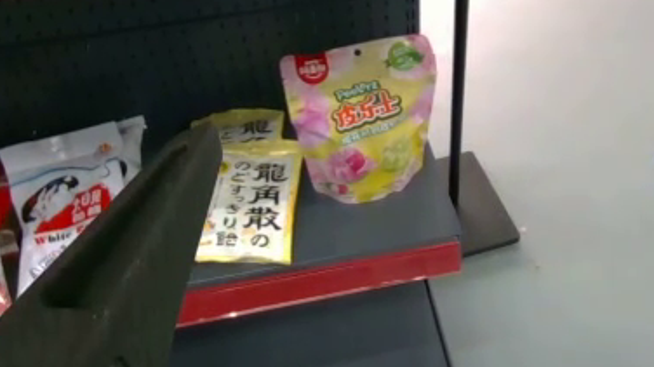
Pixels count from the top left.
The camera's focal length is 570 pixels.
The point at column 599, row 239 vs the point at column 150, row 79: how much deeper into the scene is the first?
(A) 25.8 inches
(B) 37.0 inches
(C) 17.9 inches
(D) 53.2 inches
C

what is distance of the point at column 374, row 322 to the camera
(A) 41.4 inches
(B) 89.7 inches
A

what is distance of the point at column 651, row 225 to the camera
(A) 100.4 inches
(B) 50.6 inches
B

Is the point at column 604, row 146 more than 100 inches from where the picture was taken?
(A) No
(B) Yes
A

What's nearer the camera in this picture, the point at column 399, row 166 or the point at column 199, row 345?
(A) the point at column 199, row 345
(B) the point at column 399, row 166
B

